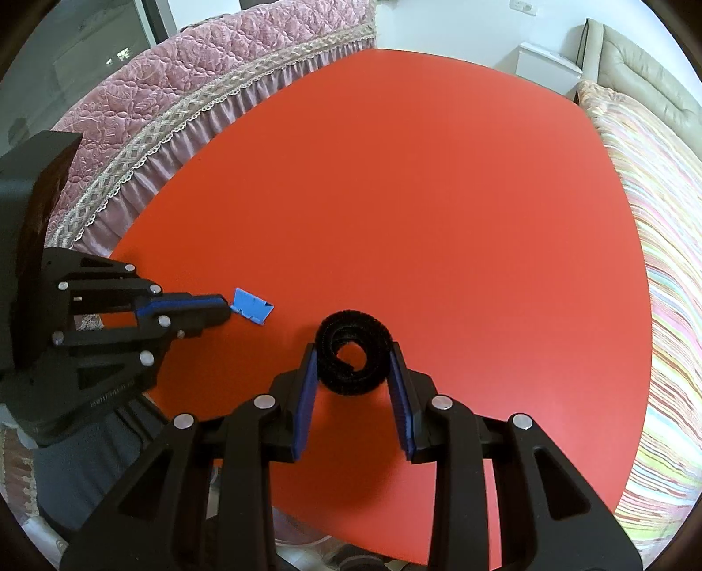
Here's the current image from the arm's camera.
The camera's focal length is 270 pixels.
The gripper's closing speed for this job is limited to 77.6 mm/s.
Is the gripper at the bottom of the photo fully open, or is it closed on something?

The gripper is closed on an object, with its jaws held apart by it.

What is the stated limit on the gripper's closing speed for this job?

The gripper's closing speed is limited to 77.6 mm/s.

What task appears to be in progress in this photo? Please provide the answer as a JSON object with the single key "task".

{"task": "handling a black ring-shaped object with a gripper above a red surface"}

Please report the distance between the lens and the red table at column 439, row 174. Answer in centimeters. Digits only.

21.0

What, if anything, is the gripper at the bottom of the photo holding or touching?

A black ring-shaped object

